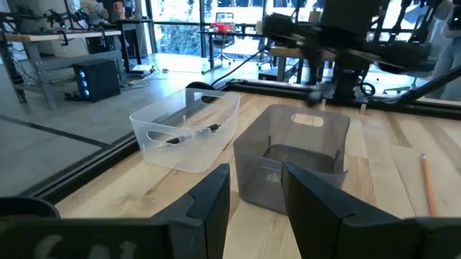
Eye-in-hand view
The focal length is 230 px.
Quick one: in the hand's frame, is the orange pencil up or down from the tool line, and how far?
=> In the gripper's frame, the orange pencil sits relative to its pointing line, up or down, at 14.7 cm down.
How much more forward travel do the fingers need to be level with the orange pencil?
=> For the fingertips to be even with the orange pencil, the arm must advance 16.8 cm.
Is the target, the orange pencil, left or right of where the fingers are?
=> The orange pencil lies to the gripper's right.
